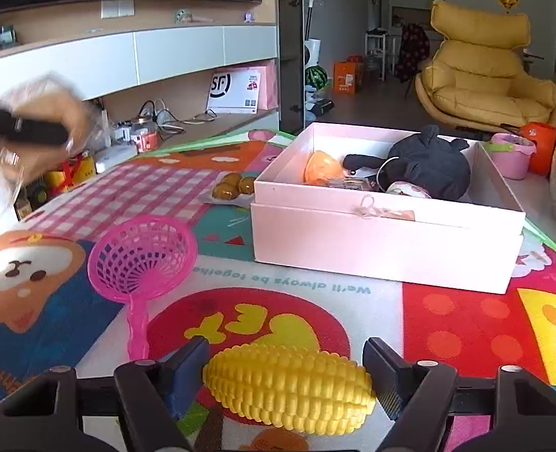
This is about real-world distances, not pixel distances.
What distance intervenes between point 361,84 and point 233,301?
176.97 inches

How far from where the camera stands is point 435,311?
0.794 ft

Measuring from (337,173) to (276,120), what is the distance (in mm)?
1902

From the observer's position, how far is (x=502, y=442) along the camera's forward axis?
2.00 inches

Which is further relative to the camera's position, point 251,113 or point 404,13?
point 404,13

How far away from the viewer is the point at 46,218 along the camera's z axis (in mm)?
386

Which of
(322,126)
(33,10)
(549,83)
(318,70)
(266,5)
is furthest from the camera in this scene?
(318,70)

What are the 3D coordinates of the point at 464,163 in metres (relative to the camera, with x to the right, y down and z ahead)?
(0.188, -0.066, 0.355)

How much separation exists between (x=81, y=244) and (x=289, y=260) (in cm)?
20.4

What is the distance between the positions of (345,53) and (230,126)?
9.839ft

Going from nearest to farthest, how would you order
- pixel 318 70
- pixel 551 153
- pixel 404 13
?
1. pixel 551 153
2. pixel 318 70
3. pixel 404 13

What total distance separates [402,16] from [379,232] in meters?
5.910

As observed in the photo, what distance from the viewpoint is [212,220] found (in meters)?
0.372

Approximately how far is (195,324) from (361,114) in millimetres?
3072

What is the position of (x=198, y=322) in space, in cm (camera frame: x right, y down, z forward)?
(-5.3, 6.3, 24.6)

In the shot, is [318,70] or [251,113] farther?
[318,70]

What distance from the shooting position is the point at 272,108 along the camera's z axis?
7.010 ft

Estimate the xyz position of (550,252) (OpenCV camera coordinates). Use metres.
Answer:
(0.268, 0.021, 0.310)

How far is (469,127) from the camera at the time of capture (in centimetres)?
159.4

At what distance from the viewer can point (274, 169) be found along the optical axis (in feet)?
1.040

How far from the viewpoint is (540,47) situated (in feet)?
12.406

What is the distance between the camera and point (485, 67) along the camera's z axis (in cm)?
186.5

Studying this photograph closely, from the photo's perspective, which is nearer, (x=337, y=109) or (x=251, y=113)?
(x=251, y=113)
